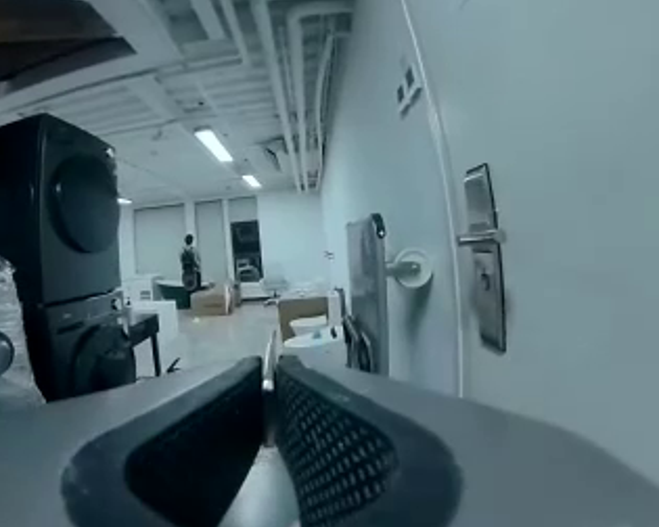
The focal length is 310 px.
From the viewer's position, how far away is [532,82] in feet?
1.21

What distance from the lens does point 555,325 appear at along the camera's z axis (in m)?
0.42

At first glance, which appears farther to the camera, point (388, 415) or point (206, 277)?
point (206, 277)

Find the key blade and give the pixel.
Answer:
[268,364]

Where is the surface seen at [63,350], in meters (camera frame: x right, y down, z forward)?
(-1.063, 0.410, 1.036)

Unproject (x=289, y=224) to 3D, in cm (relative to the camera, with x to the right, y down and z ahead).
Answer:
(-56.7, -55.0, 451.7)

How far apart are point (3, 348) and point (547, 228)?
584 mm

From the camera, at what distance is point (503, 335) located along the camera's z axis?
0.56 metres

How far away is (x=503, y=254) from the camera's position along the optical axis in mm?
533

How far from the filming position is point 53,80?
1.43 metres

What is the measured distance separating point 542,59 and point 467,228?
0.35 m

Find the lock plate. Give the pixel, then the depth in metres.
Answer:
(484, 260), 0.582 metres

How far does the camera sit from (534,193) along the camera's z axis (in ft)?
1.41

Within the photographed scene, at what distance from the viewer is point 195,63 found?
1.72 metres

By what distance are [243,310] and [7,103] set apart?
4174mm

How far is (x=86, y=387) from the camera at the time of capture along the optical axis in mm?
1171

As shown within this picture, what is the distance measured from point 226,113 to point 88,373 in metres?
2.54

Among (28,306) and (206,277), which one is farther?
(206,277)

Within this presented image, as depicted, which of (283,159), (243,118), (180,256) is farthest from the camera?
(180,256)
